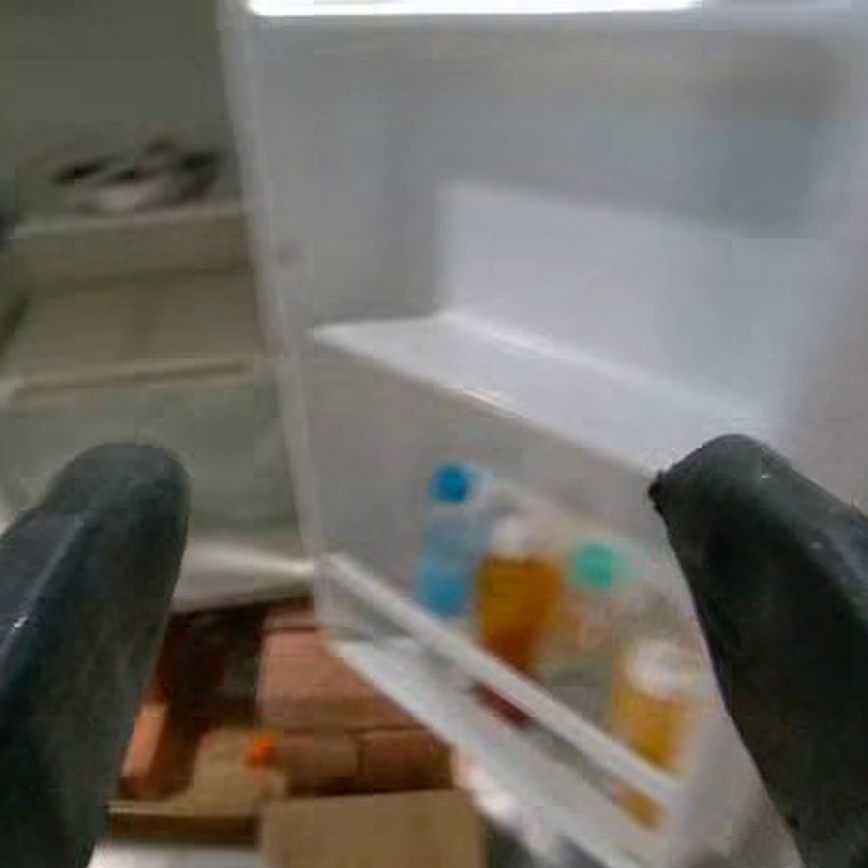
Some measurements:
**Could you tell me the width of the bottle near (454, 542) in metres? A rough figure will do. Just the number.**
0.05

**How long is the bottle near (454, 542), measured along its longest visible side in metres? A rough figure will do. Just the number.**
0.12

